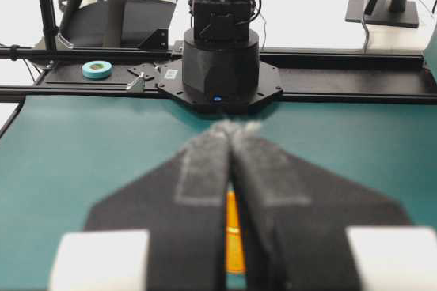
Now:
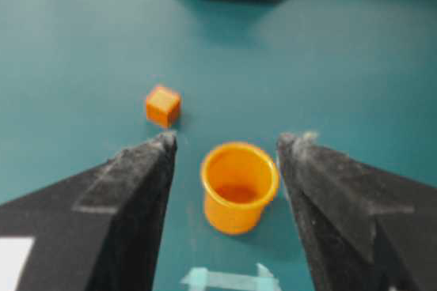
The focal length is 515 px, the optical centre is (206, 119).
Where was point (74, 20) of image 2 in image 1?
[98, 135]
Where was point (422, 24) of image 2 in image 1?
[377, 126]
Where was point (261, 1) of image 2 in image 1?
[247, 116]
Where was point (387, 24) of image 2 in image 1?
[349, 127]
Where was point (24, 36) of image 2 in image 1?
[57, 146]
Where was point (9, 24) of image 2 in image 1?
[45, 139]
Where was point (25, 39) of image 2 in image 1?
[58, 147]
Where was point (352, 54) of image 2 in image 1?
[322, 146]
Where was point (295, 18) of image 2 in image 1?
[274, 125]
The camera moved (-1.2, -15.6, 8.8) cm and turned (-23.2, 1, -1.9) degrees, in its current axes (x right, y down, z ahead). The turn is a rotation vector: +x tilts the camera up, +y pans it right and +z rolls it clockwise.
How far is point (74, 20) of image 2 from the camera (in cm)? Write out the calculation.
Match in image 1: (98, 135)
Lens distortion: small
Corrected for the turn = (98, 135) rotated by (23.2, -1, 1.9) degrees = (83, -88)
Disparity in y = -88 − 20 = -108 px
Pixels from centre = -88 − 119 = -207 px
Depth = (focal length × move down − pixels from centre × move ahead) / disparity = (515 × (-15.6) − (-207) × 8.8) / (-108) = (-8034 − (-1821.6)) / (-108) = -6212.4 / (-108) = 57.5 cm
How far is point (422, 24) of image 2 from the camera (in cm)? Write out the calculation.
Match in image 1: (377, 126)
Lens distortion: small
Corrected for the turn = (377, 126) rotated by (23.2, -1, 1.9) degrees = (383, -87)
Disparity in y = -87 − 24 = -111 px
Pixels from centre = -87 − 119 = -206 px
Depth = (focal length × move down − pixels from centre × move ahead) / disparity = (515 × (-15.6) − (-206) × 8.8) / (-111) = (-8034 − (-1812.8)) / (-111) = -6221.2 / (-111) = 56.0 cm
